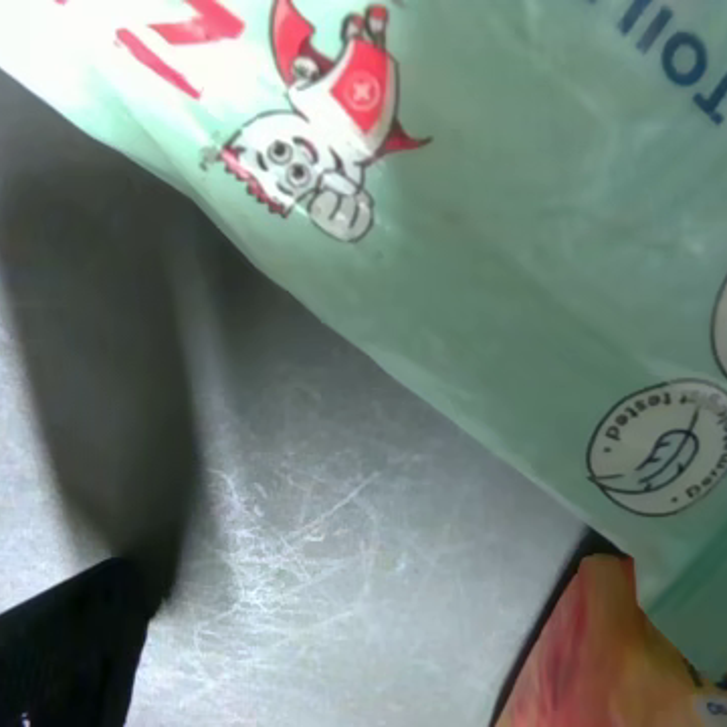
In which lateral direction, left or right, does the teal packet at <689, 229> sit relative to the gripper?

Right.

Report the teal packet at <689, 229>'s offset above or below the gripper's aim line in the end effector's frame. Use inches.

2.3 inches up.

